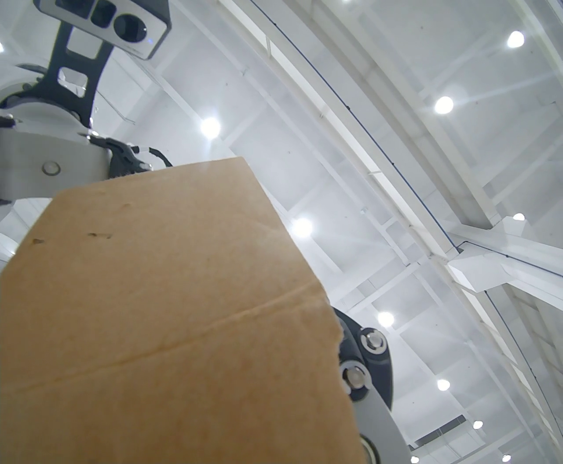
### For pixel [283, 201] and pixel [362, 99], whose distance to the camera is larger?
Of pixel [283, 201] and pixel [362, 99], the camera is farther from pixel [283, 201].

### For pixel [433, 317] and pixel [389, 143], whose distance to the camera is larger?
Of pixel [433, 317] and pixel [389, 143], the camera is farther from pixel [433, 317].

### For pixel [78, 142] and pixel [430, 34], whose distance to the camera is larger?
Of pixel [78, 142] and pixel [430, 34], the camera is farther from pixel [430, 34].

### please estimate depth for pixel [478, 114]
Pixel [478, 114] sits 342 centimeters from the camera.

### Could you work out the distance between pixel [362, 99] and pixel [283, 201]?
Pixel [283, 201] lies at a distance from pixel [362, 99] of about 290 centimeters.

